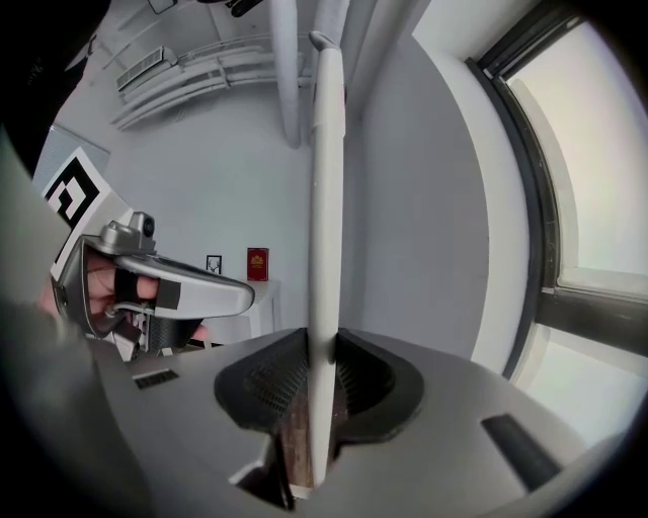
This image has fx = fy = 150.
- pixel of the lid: lid not found
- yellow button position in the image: yellow button not found
- the long white broom handle @ [326, 203] range from camera: 9 cm
- distance from the surface at [266, 242] to the surface at [336, 304]: 128 cm
